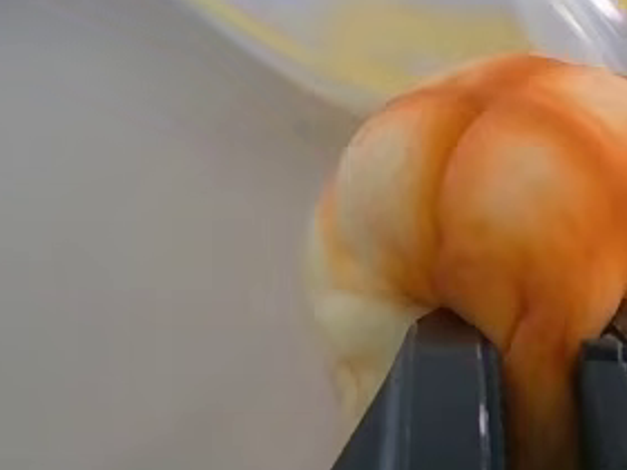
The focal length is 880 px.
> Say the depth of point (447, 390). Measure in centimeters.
It's 6.9 centimeters away.
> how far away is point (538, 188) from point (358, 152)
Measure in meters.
Around 0.026 meters, point to point.
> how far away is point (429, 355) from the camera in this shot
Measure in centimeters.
The depth is 7.5 centimeters.
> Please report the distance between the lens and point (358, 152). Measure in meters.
It's roughly 0.097 meters from the lens.
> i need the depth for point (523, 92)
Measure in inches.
Close to 3.5 inches.
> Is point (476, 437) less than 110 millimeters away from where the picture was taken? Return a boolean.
true
